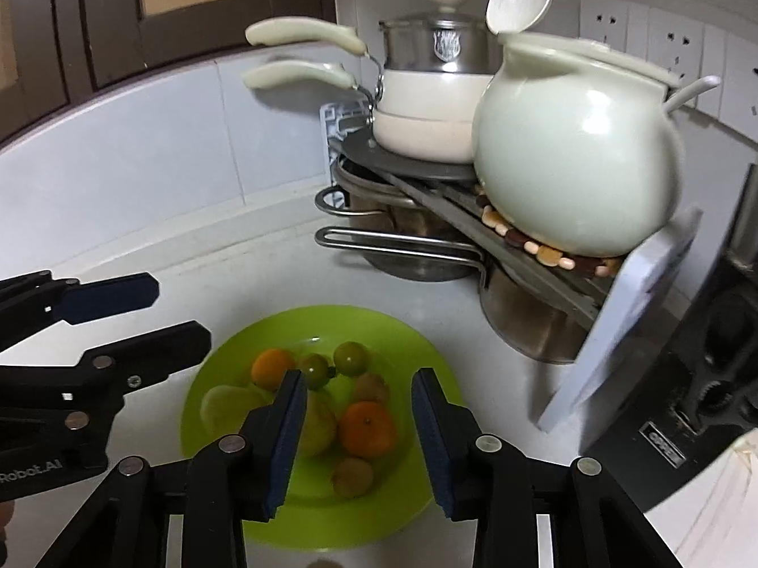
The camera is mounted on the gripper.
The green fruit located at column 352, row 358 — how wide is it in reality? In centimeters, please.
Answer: 2.9 centimeters
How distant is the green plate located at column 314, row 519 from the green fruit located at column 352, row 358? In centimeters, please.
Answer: 13.1 centimeters
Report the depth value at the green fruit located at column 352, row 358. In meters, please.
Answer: 0.279 meters
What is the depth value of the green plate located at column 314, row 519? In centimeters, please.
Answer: 19.0 centimeters
